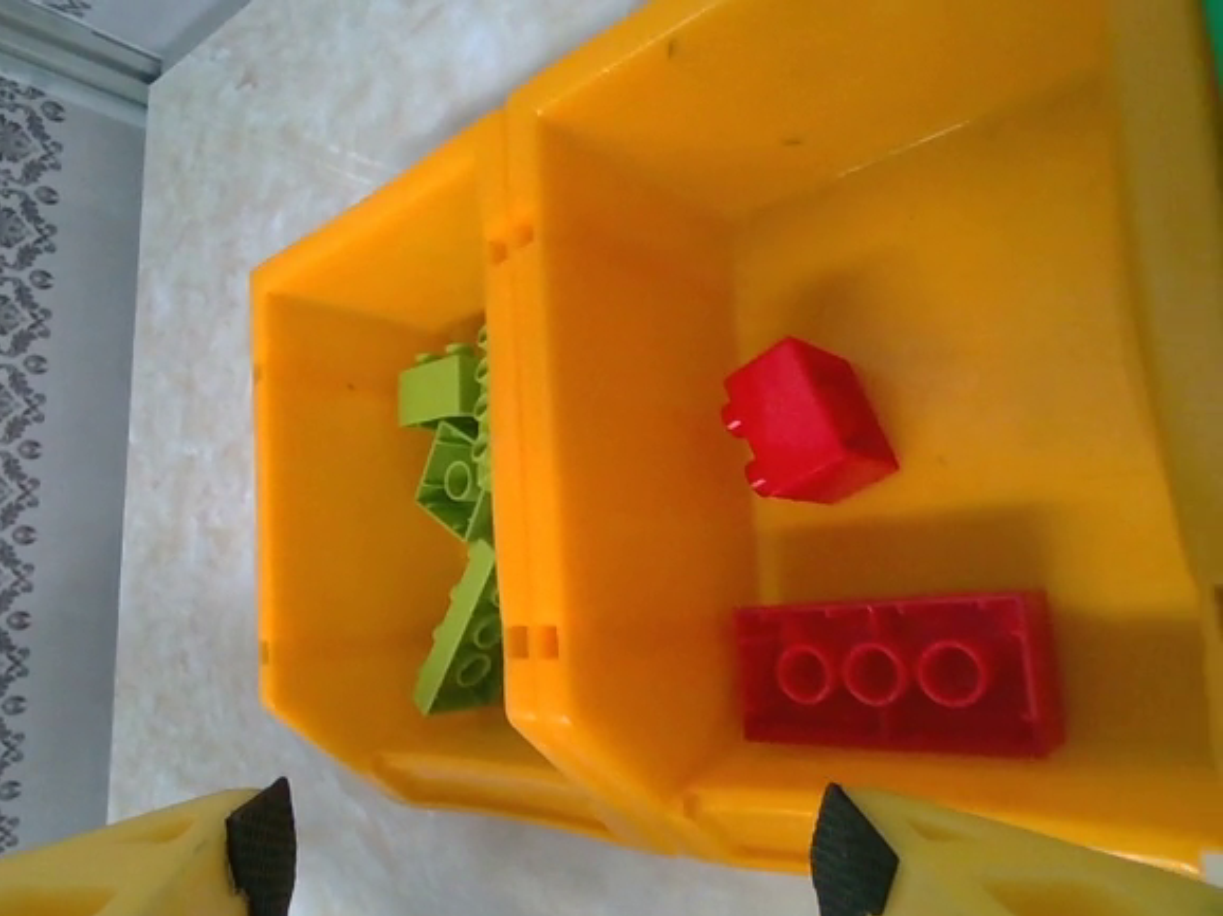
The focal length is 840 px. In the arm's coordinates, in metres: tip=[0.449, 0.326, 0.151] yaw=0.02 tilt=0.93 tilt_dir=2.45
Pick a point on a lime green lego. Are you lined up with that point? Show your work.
Lime green lego: at (441, 390)
Going straight down, the gripper lands at: (933, 725)
Error right in the picture ≈ -0.145 m
Error up in the picture ≈ 0.095 m
Picture right, in the arm's axes = (cos(yaw), sin(yaw)) = (cos(0.02), sin(0.02)) = (1.000, 0.020)
Picture up, in the arm's axes = (-sin(yaw), cos(yaw)) = (-0.020, 1.000)
Move = error right · picture right + error up · picture up = -0.145 · (1.000, 0.020) + 0.095 · (-0.020, 1.000) = (-0.147, 0.092) m
New position = tip + move = (0.449, 0.326) + (-0.147, 0.092) = (0.302, 0.418) m
Length of the move = √((-0.147)² + 0.092²) = 0.173 m
Lined up (within 0.02 m)? 0.173 ≥ 0.02, so no
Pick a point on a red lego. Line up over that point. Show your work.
Red lego: at (802, 411)
Going straight down, the gripper lands at: (933, 725)
Error right in the picture ≈ -0.020 m
Error up in the picture ≈ 0.066 m
Picture right, in the arm's axes = (cos(yaw), sin(yaw)) = (cos(0.02), sin(0.02)) = (1.000, 0.020)
Picture up, in the arm's axes = (-sin(yaw), cos(yaw)) = (-0.020, 1.000)
Move = error right · picture right + error up · picture up = -0.020 · (1.000, 0.020) + 0.066 · (-0.020, 1.000) = (-0.021, 0.066) m
New position = tip + move = (0.449, 0.326) + (-0.021, 0.066) = (0.428, 0.392) m
Length of the move = √((-0.021)² + 0.066²) = 0.069 m
Lined up before the move (within 0.02 m)? 0.069 ≥ 0.02, so no
